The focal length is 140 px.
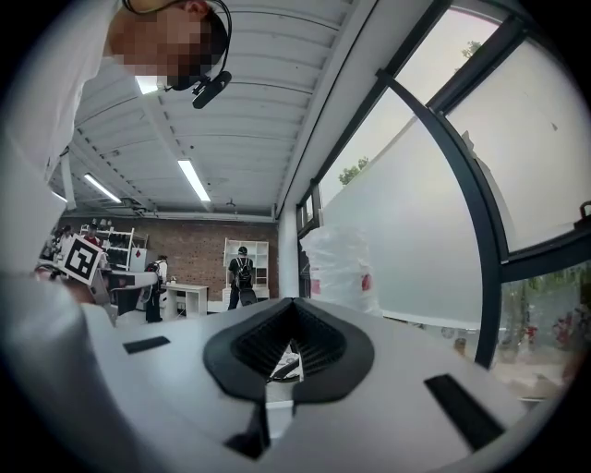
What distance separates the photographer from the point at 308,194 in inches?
98.78

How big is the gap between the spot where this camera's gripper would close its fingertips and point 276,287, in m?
3.678

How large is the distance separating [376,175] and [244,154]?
1871 mm

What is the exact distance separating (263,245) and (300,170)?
214.9 cm

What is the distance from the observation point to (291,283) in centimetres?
255.9

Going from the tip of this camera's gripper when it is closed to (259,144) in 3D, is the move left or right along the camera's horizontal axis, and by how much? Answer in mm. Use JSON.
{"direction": "left", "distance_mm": 497}

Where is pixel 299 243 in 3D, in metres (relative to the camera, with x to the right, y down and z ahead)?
(0.087, 0.224, 2.771)

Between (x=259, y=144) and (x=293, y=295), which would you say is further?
(x=293, y=295)

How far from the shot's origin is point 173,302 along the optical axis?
2.437 meters

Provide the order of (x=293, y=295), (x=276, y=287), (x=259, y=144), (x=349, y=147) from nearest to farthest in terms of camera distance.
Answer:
(x=349, y=147), (x=259, y=144), (x=293, y=295), (x=276, y=287)

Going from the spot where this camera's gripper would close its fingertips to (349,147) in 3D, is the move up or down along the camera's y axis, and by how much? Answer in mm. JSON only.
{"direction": "up", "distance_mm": 989}

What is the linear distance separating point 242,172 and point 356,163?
76.56 inches

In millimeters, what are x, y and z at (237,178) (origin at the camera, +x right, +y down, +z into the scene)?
(-1107, -1030, 2474)

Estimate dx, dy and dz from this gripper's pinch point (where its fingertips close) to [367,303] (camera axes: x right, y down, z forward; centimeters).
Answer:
(25.7, 19.5, 31.6)

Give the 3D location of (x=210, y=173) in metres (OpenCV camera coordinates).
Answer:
(-1.561, -1.082, 2.209)

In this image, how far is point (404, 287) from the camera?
72.3 cm

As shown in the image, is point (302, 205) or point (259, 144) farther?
point (302, 205)

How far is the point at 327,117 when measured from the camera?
1.155 meters

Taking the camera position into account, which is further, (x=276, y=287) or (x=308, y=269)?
(x=276, y=287)

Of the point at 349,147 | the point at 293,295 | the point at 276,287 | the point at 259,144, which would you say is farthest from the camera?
the point at 276,287

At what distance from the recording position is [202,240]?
329.7 centimetres

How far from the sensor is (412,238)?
0.699 metres

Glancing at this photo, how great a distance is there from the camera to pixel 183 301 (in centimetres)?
266.5

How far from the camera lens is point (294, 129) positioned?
1.565 meters

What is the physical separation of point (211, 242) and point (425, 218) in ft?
13.245

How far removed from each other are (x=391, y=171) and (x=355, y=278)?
86.3 cm

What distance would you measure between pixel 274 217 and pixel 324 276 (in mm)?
3203
